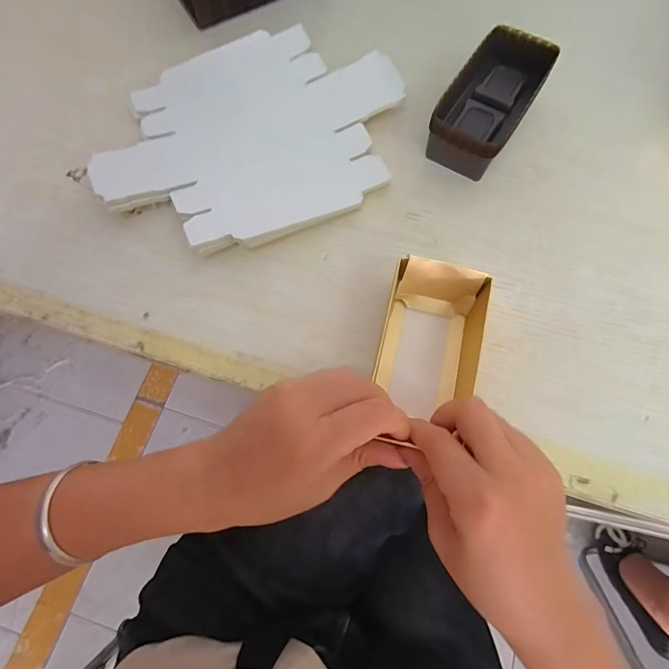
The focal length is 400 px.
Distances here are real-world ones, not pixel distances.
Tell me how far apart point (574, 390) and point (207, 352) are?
244mm

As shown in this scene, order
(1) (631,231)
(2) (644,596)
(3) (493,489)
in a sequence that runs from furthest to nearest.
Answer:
(2) (644,596) → (1) (631,231) → (3) (493,489)

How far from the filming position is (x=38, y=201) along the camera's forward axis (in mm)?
303

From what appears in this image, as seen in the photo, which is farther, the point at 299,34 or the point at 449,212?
the point at 299,34

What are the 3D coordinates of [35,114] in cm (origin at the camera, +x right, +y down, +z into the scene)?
(-25.0, -18.4, 33.0)

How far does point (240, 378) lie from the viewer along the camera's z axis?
26.0cm

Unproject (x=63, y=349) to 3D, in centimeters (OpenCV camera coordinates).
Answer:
(-69.4, 3.8, 101.1)

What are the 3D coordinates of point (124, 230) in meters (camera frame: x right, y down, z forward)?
(-0.158, -0.078, 0.296)

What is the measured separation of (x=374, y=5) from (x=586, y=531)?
103.0cm

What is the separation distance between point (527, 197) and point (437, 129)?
0.087 m

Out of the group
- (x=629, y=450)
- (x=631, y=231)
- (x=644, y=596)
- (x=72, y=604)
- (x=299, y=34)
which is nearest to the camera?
(x=629, y=450)

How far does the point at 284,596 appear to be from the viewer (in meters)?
0.335

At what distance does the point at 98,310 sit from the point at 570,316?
32.9 cm

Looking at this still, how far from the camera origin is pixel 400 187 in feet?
1.007

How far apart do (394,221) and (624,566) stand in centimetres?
93.6

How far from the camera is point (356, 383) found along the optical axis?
0.663ft

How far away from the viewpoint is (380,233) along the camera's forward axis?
0.961 feet

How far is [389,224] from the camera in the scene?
29.6 centimetres

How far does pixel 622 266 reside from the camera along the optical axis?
28.5 cm

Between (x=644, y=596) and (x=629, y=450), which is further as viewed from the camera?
(x=644, y=596)

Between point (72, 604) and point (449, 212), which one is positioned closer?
point (449, 212)

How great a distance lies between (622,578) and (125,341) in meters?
1.016

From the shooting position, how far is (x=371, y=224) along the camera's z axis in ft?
0.969
